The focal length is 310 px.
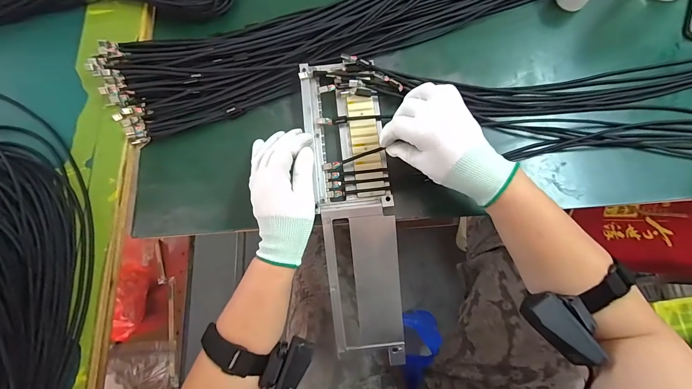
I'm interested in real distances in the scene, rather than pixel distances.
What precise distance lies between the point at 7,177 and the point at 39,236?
78 mm

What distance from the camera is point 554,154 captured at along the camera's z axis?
387 millimetres

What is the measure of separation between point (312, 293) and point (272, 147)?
271mm

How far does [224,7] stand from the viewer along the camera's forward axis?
17.69 inches

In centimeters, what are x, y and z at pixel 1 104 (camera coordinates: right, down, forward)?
(-45.4, -11.9, 40.7)

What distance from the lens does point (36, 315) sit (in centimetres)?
32.0

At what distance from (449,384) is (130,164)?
0.516 m

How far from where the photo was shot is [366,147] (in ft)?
1.276

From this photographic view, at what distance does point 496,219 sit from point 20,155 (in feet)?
1.842

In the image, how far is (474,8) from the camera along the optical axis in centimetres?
42.7

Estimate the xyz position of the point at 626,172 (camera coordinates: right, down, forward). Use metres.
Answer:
(0.351, -0.028, 0.385)

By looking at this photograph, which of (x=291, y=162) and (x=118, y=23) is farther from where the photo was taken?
(x=118, y=23)

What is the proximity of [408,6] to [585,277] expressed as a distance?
1.279 ft

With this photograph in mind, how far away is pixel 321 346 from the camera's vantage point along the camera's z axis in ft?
1.580

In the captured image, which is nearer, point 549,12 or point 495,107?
point 495,107

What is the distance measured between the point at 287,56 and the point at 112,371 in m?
0.715

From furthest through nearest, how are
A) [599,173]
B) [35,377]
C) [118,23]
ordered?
1. [118,23]
2. [599,173]
3. [35,377]

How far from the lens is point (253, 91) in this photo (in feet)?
1.356

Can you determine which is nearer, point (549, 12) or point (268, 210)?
point (268, 210)

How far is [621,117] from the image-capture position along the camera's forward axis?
391 mm

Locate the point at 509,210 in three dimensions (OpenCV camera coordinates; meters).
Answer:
(0.165, 0.017, 0.312)

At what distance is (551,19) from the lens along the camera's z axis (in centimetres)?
43.8

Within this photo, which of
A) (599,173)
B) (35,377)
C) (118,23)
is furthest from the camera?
(118,23)
